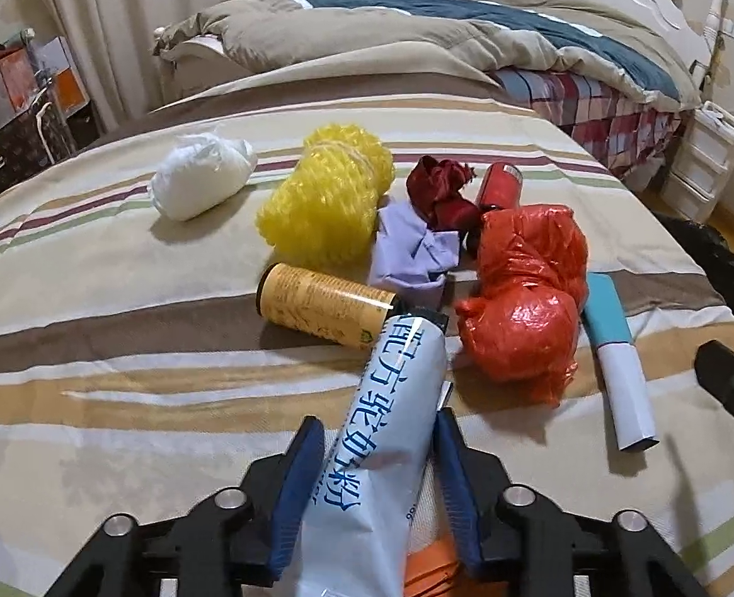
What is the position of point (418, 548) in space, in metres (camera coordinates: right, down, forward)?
(0.015, 0.074, 0.097)

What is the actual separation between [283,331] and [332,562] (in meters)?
0.092

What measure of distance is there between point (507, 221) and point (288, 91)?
28.2 cm

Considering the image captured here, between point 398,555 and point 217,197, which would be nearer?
point 398,555

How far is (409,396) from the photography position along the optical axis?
0.337 ft

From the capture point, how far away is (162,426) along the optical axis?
0.123 metres

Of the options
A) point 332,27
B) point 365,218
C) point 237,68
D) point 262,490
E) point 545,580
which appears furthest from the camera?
point 237,68

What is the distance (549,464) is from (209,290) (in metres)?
0.158

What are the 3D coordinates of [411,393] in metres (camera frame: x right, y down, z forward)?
(0.012, 0.026, 0.103)

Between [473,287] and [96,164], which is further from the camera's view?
[96,164]

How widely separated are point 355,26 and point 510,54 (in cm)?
23.3

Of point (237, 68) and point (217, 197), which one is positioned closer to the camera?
point (217, 197)

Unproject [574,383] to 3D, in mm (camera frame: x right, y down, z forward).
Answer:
(82, 32, 133)

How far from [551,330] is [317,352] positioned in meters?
0.085

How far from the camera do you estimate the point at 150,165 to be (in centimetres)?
26.3

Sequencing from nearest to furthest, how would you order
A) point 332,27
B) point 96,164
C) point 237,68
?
point 96,164, point 332,27, point 237,68

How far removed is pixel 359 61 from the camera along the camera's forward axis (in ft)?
1.072

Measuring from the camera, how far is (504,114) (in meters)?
0.313

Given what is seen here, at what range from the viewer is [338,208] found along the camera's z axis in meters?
0.147

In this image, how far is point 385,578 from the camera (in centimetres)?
7.6

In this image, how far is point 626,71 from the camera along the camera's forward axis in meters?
0.670

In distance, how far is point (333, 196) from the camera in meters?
0.146

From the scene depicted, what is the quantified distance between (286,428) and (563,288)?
0.369 ft
